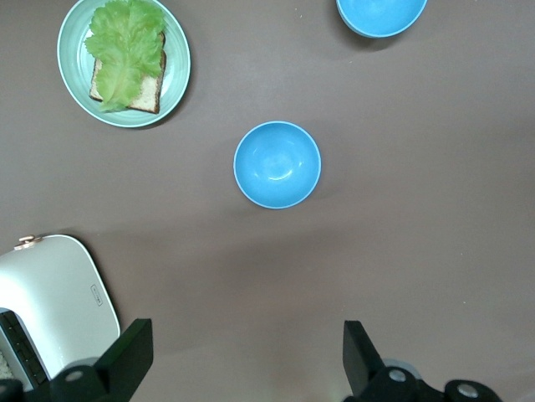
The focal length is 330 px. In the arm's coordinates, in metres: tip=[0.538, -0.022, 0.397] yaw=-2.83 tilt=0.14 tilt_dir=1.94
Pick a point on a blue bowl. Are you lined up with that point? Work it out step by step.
Blue bowl: pixel (277, 159)
Going straight down, the gripper lands at: (261, 189)
Offset right in the image ≈ 0.029 m
Offset up in the image ≈ 0.047 m
Image right, in the arm's axes = (cos(yaw), sin(yaw)) = (cos(-2.83), sin(-2.83)) = (-0.952, -0.307)
Image up, in the arm's axes = (-sin(yaw), cos(yaw)) = (0.307, -0.952)
Move = offset right · image right + offset up · image up = 0.029 · (-0.952, -0.307) + 0.047 · (0.307, -0.952) = (-0.013, -0.054) m
New position = tip + move = (0.538, -0.022) + (-0.013, -0.054) = (0.525, -0.076) m
Distance to move = √((-0.013)² + (-0.054)²) = 0.056 m
Lined up (within 0.02 m)? 0.056 ≥ 0.02, so no
